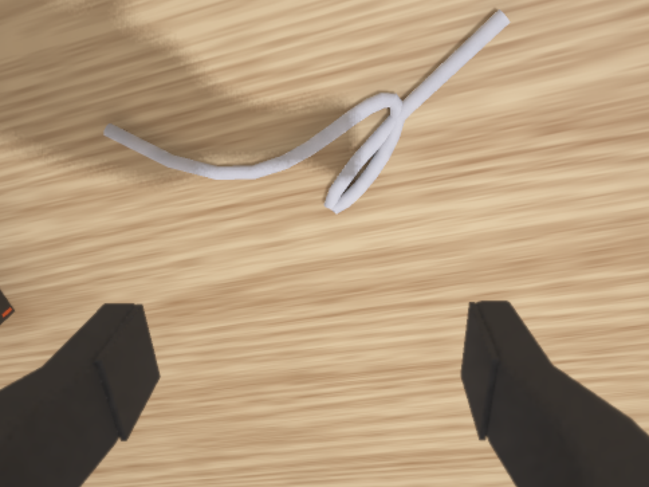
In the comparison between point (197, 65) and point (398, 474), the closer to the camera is point (197, 65).
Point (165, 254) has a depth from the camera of 263 mm.
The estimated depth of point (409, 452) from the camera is 324 mm.
